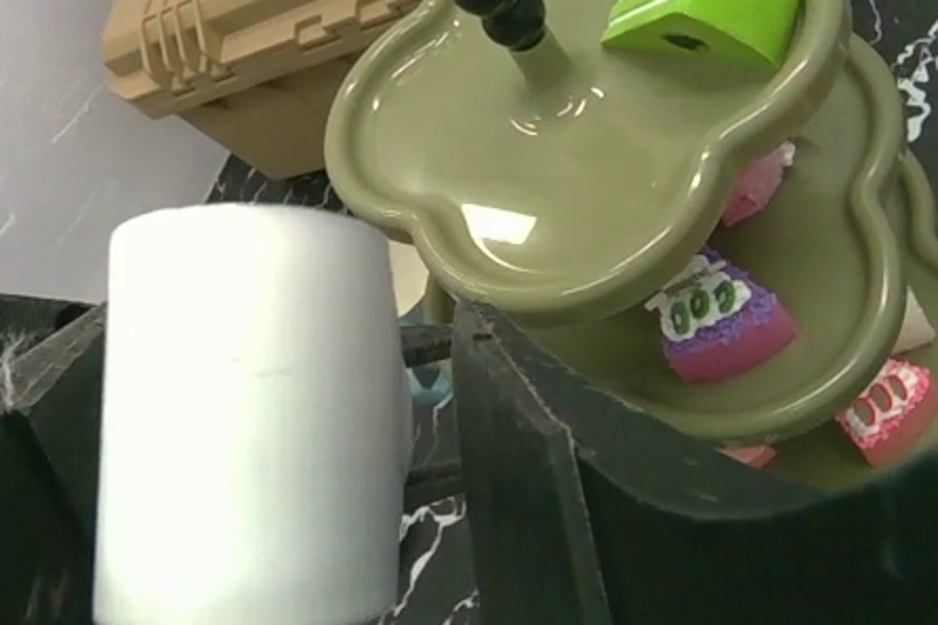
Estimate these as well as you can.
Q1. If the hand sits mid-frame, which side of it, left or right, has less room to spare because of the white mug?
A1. left

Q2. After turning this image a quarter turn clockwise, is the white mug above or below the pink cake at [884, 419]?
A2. above

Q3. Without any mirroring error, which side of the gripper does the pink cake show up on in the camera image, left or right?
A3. right

